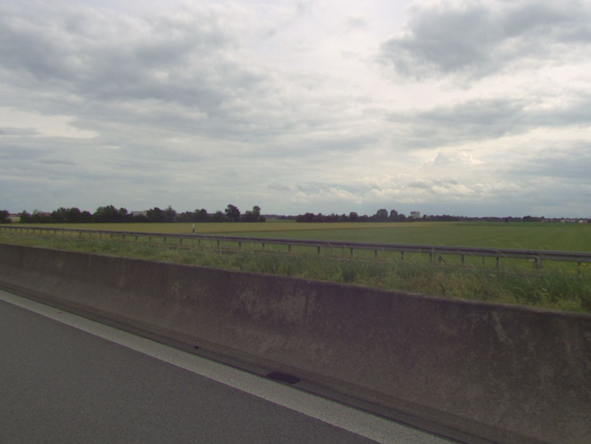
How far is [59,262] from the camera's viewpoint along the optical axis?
906cm

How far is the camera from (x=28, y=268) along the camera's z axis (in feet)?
33.2

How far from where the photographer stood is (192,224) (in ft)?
98.9

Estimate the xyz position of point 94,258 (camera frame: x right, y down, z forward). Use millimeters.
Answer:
(-3115, 540, 7977)

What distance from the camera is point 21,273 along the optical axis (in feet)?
33.7

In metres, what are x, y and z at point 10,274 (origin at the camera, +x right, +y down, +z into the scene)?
(-5.79, 1.03, 10.57)

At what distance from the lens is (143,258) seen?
8.18 metres

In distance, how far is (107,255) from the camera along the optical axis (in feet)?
28.8

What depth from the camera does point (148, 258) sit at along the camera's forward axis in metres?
7.72

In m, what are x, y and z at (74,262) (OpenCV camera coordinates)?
(-3.65, 0.63, 8.54)

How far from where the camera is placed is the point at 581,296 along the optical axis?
371 centimetres

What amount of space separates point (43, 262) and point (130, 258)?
92.7 inches

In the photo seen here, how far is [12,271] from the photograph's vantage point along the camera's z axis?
10714 mm
